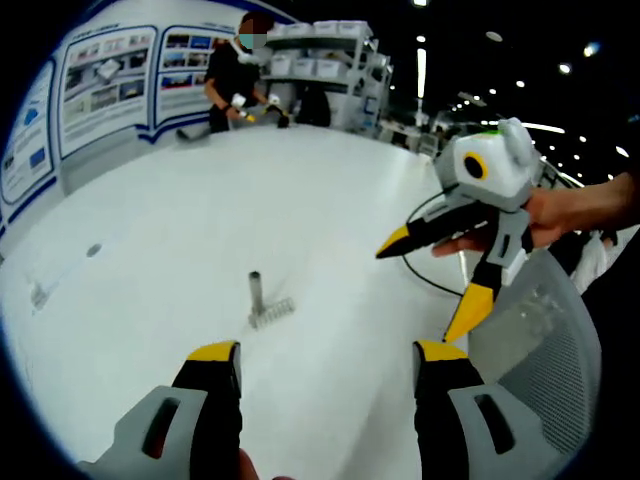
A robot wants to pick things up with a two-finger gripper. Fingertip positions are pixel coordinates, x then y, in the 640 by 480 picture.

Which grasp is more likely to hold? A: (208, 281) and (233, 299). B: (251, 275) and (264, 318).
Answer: B

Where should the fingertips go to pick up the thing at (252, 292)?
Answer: [[242, 286], [272, 304]]

